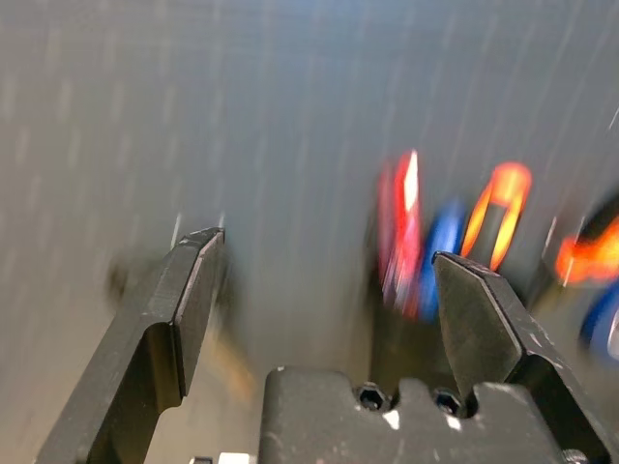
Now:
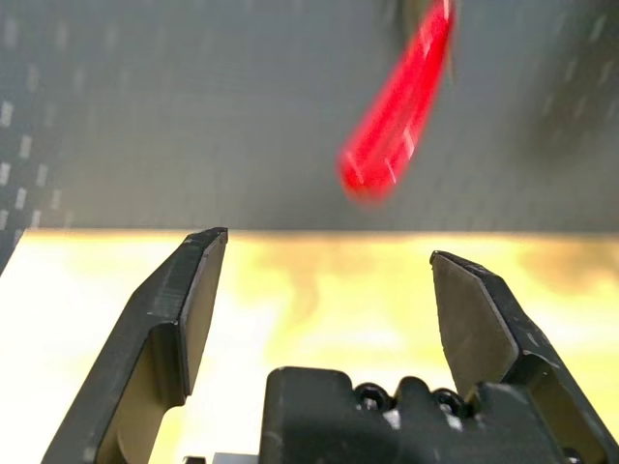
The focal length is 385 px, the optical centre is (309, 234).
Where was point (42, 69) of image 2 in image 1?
[19, 430]
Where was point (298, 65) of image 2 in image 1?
[201, 412]
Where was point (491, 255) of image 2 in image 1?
out of view
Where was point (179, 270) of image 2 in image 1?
on the gripper
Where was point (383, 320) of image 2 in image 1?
out of view
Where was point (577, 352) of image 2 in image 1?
out of view
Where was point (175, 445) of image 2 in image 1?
out of view
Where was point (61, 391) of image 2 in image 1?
out of view
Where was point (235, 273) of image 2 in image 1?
out of view
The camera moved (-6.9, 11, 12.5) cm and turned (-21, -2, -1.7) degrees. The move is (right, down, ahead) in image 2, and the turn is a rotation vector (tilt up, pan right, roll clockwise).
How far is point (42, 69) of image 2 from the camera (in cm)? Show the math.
In image 1: (19, 430)
Lens distortion: small
Corrected for the turn = (19, 430) rotated by (21, 2, 1.7) degrees = (64, 265)
Disparity in y = 265 - 69 = 196 px
Pixels from centre = 265 - 234 = 31 px
Depth = (focal length * move down - pixels from centre * move ahead) / disparity = (385 * 11 - 31 * 12.5) / 196 = (4235 - 387.5) / 196 = 3847.5 / 196 = 19.6 cm
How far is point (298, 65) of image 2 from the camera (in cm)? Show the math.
In image 1: (201, 412)
Lens distortion: small
Corrected for the turn = (201, 412) rotated by (21, 2, 1.7) degrees = (222, 256)
Disparity in y = 256 - 65 = 191 px
Pixels from centre = 256 - 234 = 22 px
Depth = (focal length * move down - pixels from centre * move ahead) / disparity = (385 * 11 - 22 * 12.5) / 191 = (4235 - 275) / 191 = 3960 / 191 = 20.7 cm
